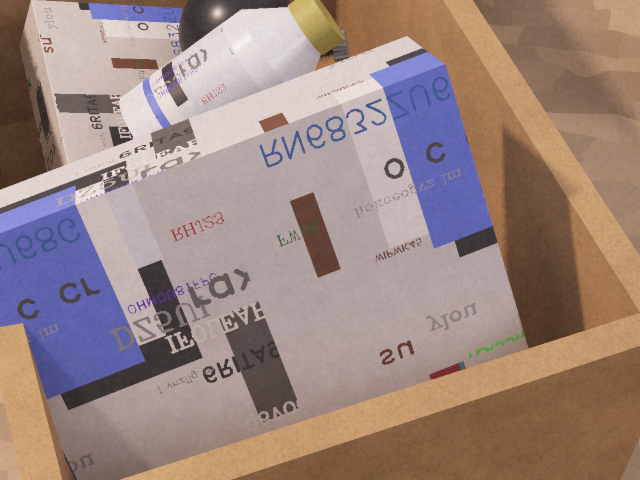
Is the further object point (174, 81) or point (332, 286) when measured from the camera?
point (174, 81)

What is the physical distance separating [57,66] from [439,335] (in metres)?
0.269

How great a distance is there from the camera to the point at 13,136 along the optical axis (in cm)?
75.7

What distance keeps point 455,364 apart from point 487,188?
119 mm

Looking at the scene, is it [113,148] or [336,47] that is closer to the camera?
[113,148]

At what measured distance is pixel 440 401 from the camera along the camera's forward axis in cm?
45.0

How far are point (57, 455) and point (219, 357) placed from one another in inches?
3.17

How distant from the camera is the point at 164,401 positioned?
49.6cm

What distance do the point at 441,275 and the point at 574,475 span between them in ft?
0.411

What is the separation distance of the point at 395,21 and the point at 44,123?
202mm

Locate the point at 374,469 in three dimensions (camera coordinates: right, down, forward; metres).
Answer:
(0.021, 0.090, 0.467)

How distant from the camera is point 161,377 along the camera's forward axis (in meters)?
0.492

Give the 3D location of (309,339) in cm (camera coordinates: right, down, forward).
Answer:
(-0.4, 4.2, 49.8)

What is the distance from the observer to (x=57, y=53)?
2.118 feet

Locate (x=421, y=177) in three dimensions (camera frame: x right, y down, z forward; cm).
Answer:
(4.1, -2.5, 48.2)

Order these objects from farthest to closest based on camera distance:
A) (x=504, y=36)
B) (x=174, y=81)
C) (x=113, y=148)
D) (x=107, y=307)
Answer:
1. (x=504, y=36)
2. (x=174, y=81)
3. (x=113, y=148)
4. (x=107, y=307)

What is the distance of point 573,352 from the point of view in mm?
463

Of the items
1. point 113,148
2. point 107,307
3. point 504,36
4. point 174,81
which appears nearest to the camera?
point 107,307

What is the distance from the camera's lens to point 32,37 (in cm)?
66.2

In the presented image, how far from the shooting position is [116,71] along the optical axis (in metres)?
0.654

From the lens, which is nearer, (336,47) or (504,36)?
(336,47)

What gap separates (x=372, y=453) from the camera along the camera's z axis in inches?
17.93

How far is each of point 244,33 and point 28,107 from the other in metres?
0.237
